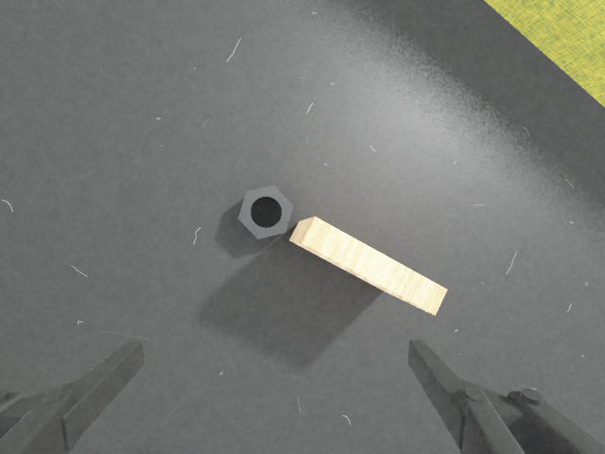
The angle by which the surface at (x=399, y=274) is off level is 0 degrees.
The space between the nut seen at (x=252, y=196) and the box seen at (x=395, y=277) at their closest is 0.7 cm.
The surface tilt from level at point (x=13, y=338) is 0 degrees.
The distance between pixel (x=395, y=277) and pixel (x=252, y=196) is 11.9 cm.
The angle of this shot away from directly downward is 8 degrees.
